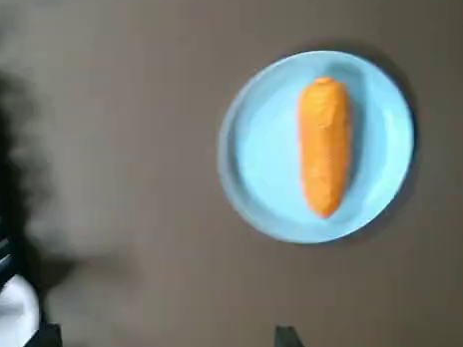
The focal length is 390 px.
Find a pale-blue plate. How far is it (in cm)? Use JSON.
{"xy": [270, 184], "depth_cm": 39.4}
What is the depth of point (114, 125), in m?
0.381
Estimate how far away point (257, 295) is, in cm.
42.8
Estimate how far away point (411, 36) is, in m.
0.362
